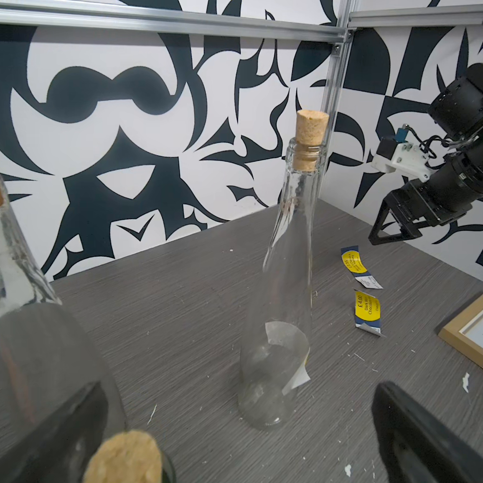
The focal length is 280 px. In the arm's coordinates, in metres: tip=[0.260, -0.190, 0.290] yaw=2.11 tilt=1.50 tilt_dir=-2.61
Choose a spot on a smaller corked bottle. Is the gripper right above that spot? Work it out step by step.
Smaller corked bottle: at (125, 466)
Going straight down, the gripper lands: below the image
Gap right in the image ≈ -0.034 m
Gap up in the image ≈ -0.014 m, after correcting for the viewing angle (in raw pixels, the point is above the landing spot)
Image right, in the arm's axes = (cos(yaw), sin(yaw)) = (cos(2.11), sin(2.11)) = (-0.513, 0.858)
Image up, in the arm's axes = (-sin(yaw), cos(yaw)) = (-0.858, -0.513)
Move = gap right · image right + gap up · image up = -0.034 · (-0.513, 0.858) + (-0.014) · (-0.858, -0.513) = (0.029, -0.022) m
Goal = tip + move = (0.260, -0.190) + (0.029, -0.022) = (0.289, -0.212) m
Distance to move = √(0.029² + (-0.022)²) = 0.036 m
Lined up (within 0.02 m)? 0.036 ≥ 0.02, so no
